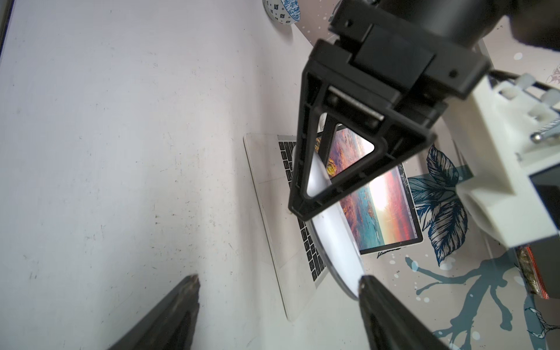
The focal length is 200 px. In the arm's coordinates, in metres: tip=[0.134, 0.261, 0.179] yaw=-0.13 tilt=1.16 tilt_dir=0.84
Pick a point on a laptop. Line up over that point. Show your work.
Laptop: pixel (380, 212)
Spot straight below the gripper: (144, 271)
Error right in the image ~ 0.429 m
Error up in the image ~ 0.114 m
Image right, in the arm's axes = (cos(yaw), sin(yaw)) = (cos(-0.13), sin(-0.13)) = (0.992, -0.130)
Image up, in the arm's axes = (-sin(yaw), cos(yaw)) = (0.130, 0.992)
Move = error right * image right + error up * image up = 0.429 * (0.992, -0.130) + 0.114 * (0.130, 0.992) = (0.440, 0.057) m
Goal = tip + move = (0.134, 0.261) + (0.440, 0.057) = (0.574, 0.318) m
Distance to move = sqrt(0.440**2 + 0.057**2) = 0.444 m
Lined up before moving (within 0.02 m)? 0.444 >= 0.02, so no
